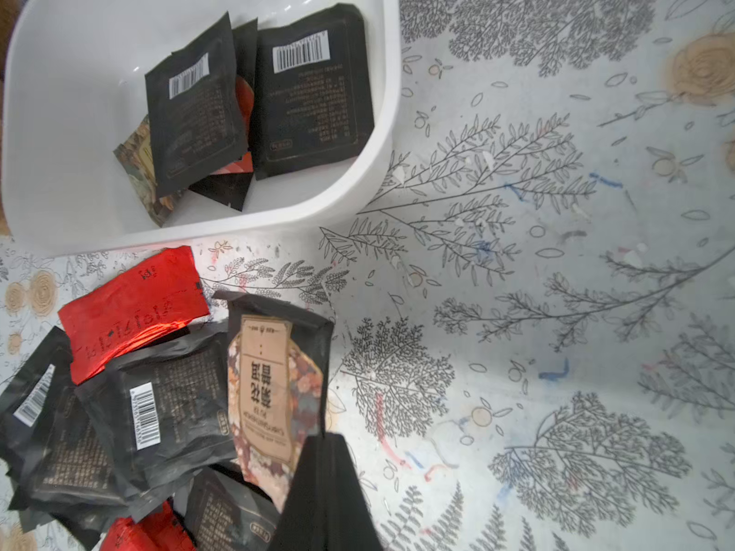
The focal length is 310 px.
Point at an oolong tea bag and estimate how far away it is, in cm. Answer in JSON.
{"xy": [314, 111], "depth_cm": 18.7}
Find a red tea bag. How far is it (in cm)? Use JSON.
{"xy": [149, 303], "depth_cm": 20.3}
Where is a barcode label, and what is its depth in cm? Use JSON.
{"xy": [308, 50], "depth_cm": 18.6}
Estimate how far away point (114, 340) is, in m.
0.201
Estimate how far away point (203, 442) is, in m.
0.190
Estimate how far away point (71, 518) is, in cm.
19.6
